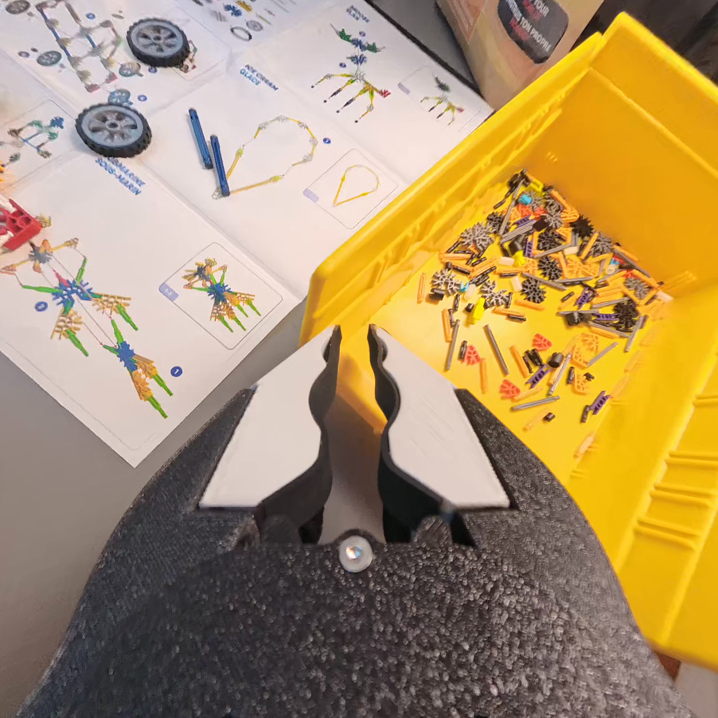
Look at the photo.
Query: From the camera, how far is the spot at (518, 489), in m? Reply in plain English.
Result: The camera sees the spot at (518, 489) at a depth of 0.066 m.
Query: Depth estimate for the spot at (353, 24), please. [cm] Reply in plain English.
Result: In camera coordinates, the spot at (353, 24) has a depth of 29.6 cm.
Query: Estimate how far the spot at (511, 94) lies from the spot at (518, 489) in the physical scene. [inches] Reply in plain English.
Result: A straight line from the spot at (518, 489) to the spot at (511, 94) would be 14.5 in long.
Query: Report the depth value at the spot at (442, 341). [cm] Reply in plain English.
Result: From where the picture was taken, the spot at (442, 341) is about 22.5 cm away.
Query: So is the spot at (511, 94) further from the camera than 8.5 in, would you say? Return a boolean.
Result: True
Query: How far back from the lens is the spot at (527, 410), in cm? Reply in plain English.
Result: The spot at (527, 410) appears at a camera distance of 22.2 cm.
